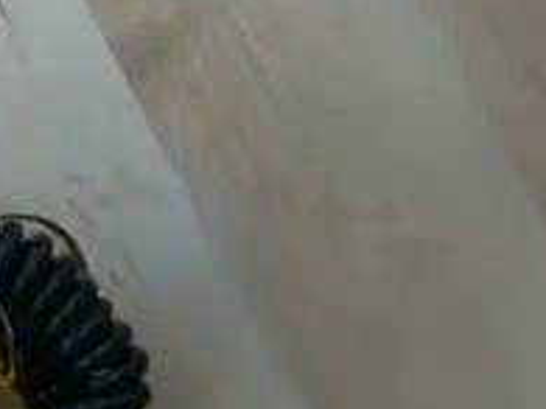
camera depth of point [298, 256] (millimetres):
137
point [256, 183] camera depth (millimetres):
138
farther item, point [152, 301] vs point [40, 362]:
point [152, 301]
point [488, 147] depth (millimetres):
144
